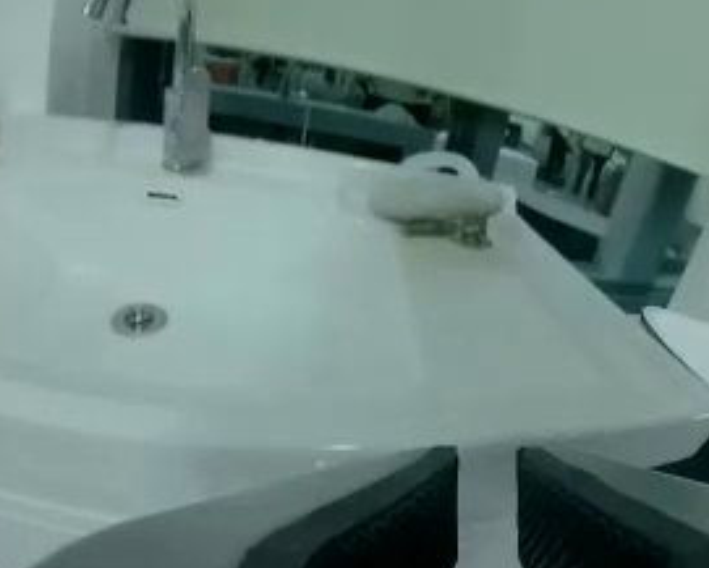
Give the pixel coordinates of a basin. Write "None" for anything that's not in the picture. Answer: (x=142, y=302)
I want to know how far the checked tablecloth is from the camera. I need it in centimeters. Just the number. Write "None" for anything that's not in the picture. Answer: None
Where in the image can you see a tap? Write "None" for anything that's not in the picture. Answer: (x=189, y=66)
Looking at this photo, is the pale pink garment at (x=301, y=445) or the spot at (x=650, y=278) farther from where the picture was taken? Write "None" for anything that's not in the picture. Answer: None
